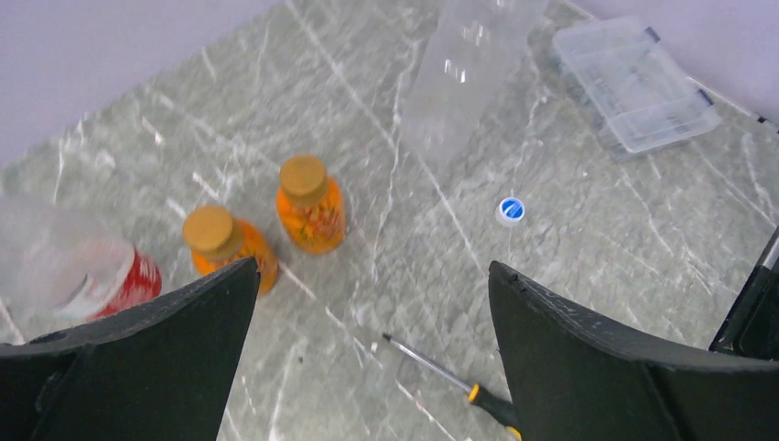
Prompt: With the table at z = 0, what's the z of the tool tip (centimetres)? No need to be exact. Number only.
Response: 27

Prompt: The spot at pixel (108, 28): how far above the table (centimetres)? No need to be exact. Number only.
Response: 7

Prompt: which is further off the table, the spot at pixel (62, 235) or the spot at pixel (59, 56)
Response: spot at pixel (62, 235)

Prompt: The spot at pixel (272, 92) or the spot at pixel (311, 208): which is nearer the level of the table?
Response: spot at pixel (272, 92)

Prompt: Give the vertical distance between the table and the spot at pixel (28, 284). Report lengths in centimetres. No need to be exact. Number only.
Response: 15

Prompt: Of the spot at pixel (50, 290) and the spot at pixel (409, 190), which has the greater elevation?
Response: spot at pixel (50, 290)

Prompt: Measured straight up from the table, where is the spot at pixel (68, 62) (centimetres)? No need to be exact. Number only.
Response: 6

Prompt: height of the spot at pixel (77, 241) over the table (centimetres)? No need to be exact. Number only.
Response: 15

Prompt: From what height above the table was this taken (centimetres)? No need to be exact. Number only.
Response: 41

